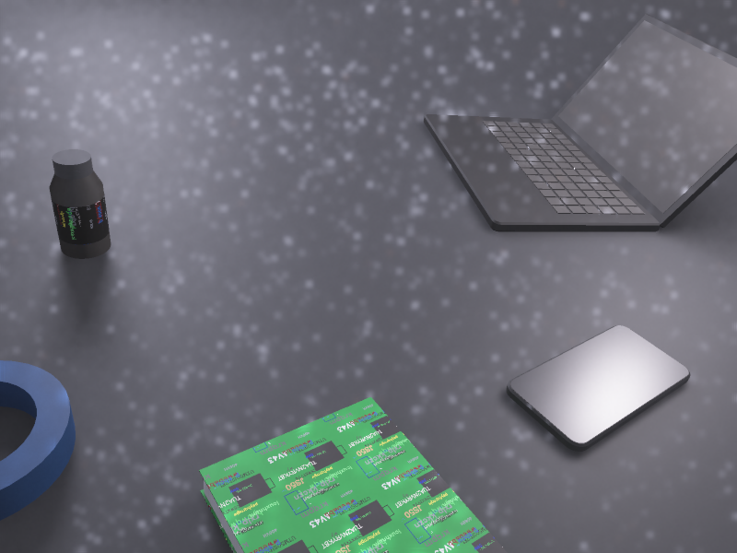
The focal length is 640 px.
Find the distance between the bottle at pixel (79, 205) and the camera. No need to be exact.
Roughly 54 cm.
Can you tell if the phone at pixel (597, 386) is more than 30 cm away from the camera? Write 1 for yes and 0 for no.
1
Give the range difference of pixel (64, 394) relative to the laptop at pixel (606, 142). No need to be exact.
About -44 cm.
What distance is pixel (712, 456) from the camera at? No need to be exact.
Close to 46 cm.
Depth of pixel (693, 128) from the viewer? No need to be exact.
It's about 75 cm away.
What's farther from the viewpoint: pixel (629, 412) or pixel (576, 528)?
It would be pixel (629, 412).
